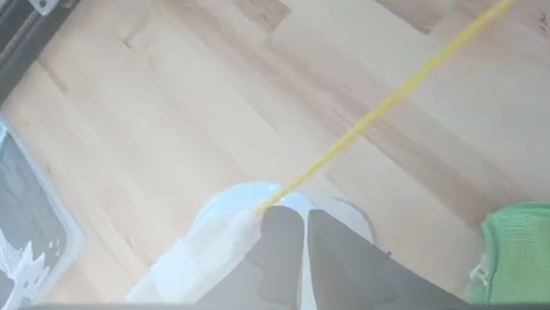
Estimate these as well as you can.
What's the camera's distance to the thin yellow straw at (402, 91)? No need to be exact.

30 centimetres

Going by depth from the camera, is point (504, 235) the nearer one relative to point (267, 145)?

yes

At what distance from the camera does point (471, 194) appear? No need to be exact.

28 centimetres

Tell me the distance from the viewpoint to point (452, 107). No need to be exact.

29 centimetres

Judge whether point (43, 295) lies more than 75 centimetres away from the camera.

no

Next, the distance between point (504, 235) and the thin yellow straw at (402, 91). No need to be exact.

12 centimetres

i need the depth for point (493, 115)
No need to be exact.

28 centimetres

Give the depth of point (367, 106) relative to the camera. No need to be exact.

31 centimetres

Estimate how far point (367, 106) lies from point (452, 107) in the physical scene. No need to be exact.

6 centimetres

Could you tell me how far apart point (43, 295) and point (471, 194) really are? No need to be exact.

41 centimetres

